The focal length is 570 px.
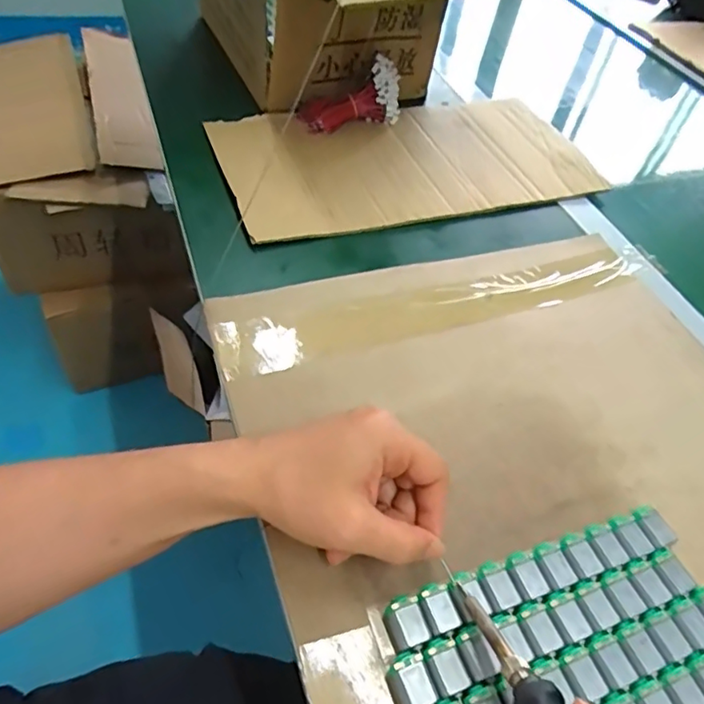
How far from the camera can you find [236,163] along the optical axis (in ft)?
1.877

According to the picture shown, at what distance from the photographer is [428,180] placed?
1.947 ft

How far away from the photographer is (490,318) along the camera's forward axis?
1.597 feet

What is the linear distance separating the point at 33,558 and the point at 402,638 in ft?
0.676

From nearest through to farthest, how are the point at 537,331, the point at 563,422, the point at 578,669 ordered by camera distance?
the point at 578,669 < the point at 563,422 < the point at 537,331

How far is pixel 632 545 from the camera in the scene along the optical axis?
13.88 inches

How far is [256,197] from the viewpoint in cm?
53.1

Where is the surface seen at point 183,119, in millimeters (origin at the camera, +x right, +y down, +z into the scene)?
(-180, -248, 606)

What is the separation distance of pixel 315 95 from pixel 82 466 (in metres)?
0.497

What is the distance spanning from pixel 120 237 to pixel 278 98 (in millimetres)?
545

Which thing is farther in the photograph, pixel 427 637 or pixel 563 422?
pixel 563 422

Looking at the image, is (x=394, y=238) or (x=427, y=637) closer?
(x=427, y=637)

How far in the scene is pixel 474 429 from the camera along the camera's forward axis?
415 millimetres

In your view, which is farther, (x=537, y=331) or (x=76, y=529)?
(x=537, y=331)

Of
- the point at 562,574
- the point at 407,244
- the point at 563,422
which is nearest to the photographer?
the point at 562,574

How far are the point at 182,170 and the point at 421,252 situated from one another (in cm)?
24.8

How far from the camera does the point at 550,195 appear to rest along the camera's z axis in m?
0.601

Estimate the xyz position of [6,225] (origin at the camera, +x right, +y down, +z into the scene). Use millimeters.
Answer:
(-626, -229, 1025)

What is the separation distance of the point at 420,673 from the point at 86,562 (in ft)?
0.633

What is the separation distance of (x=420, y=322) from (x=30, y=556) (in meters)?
0.317

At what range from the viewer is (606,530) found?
1.171ft

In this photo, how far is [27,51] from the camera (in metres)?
1.240

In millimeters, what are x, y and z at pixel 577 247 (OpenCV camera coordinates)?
(222, -103, 558)
